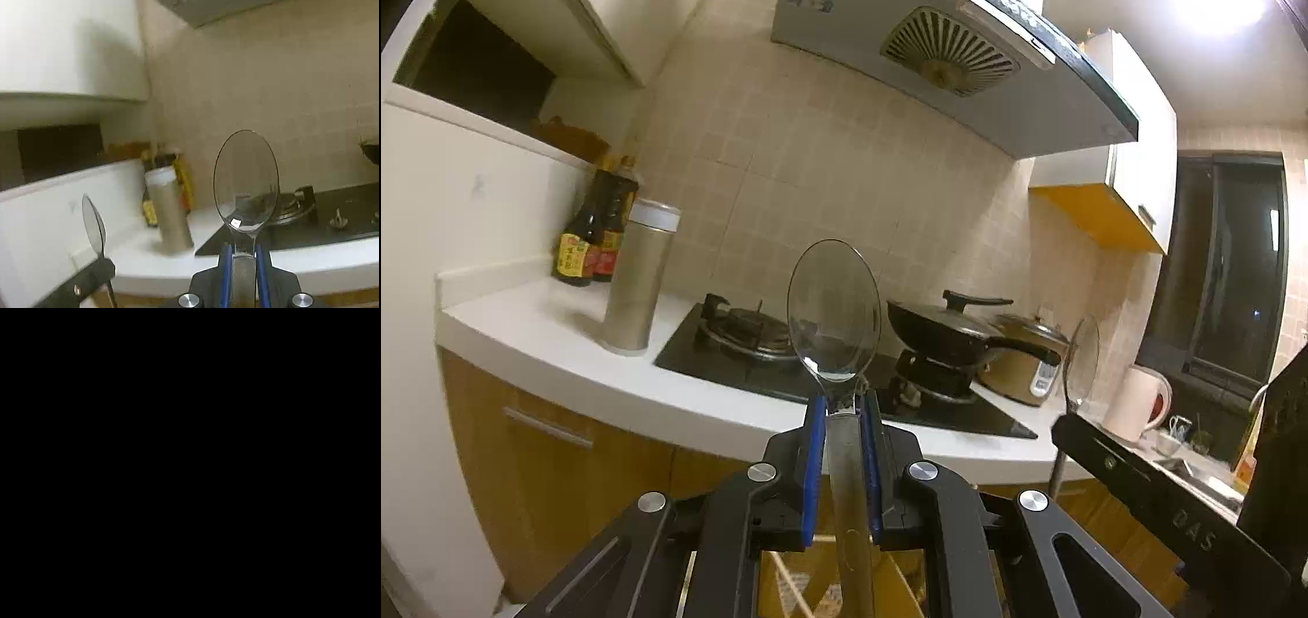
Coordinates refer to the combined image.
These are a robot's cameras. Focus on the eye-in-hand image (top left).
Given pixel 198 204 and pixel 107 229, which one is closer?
pixel 107 229

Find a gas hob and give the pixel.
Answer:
(348,211)

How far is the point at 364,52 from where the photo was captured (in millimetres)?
729

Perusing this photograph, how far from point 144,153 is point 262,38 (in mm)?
623

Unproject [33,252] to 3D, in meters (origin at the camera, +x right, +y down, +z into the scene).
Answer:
(-0.401, 0.216, 0.516)

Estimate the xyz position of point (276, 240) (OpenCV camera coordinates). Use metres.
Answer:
(0.176, 0.178, 0.485)

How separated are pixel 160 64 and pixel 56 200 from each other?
2.446 feet

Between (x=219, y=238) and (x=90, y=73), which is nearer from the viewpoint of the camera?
(x=219, y=238)

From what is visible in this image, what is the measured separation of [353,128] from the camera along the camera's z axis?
0.78 m

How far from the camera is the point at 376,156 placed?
0.52 m

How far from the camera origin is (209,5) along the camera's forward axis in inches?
34.15

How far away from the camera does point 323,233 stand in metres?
0.44

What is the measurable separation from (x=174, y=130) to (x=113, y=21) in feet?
1.85

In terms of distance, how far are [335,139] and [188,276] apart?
70.5 centimetres

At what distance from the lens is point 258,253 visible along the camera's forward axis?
0.331 feet

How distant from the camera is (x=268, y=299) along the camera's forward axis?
0.07 metres

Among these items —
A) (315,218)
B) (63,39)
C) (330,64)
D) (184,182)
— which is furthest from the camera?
(184,182)

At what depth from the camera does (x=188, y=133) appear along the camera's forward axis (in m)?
1.07
